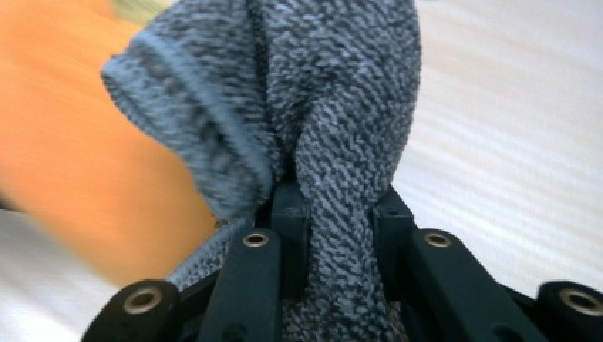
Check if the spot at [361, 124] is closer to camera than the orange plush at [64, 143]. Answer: yes
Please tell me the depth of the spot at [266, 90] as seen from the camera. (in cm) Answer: It's about 8.2 cm away.
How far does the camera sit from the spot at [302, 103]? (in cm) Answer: 8.0 cm or so.
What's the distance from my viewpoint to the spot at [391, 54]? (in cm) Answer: 7.4 cm, roughly.
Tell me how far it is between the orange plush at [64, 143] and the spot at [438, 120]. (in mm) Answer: roughly 220 mm
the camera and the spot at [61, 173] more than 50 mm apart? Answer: yes
